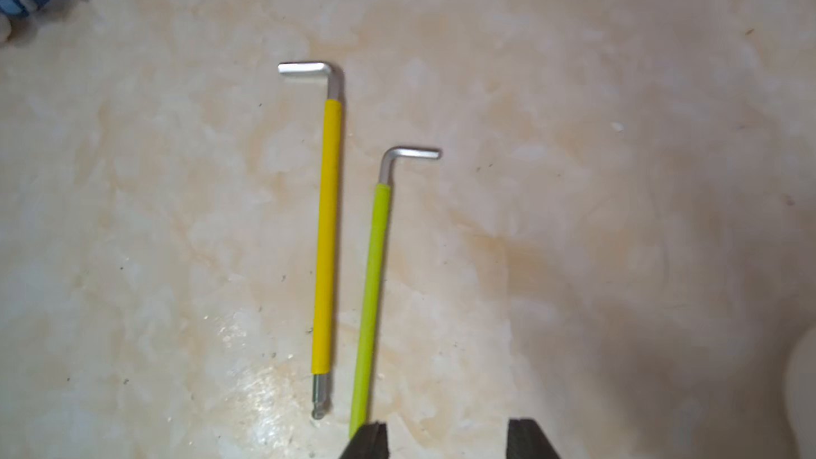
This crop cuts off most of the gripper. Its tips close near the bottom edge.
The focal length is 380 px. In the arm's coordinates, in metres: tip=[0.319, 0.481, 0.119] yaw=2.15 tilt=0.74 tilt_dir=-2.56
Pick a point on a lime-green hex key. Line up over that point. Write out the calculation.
Lime-green hex key: pixel (374, 285)
Going straight down, the gripper lands at: (442, 405)
Error right in the picture ≈ -0.035 m
Error up in the picture ≈ 0.055 m
Picture right, in the arm's axes = (cos(yaw), sin(yaw)) = (cos(2.15), sin(2.15)) = (-0.547, 0.837)
Picture up, in the arm's axes = (-sin(yaw), cos(yaw)) = (-0.837, -0.547)
Move = error right × picture right + error up × picture up = -0.035 × (-0.547, 0.837) + 0.055 × (-0.837, -0.547) = (-0.027, -0.059) m
New position = tip + move = (0.319, 0.481) + (-0.027, -0.059) = (0.292, 0.422) m
Length of the move = √((-0.027)² + (-0.059)²) = 0.065 m
Lined up before the move (within 0.02 m)? 0.065 ≥ 0.02, so no
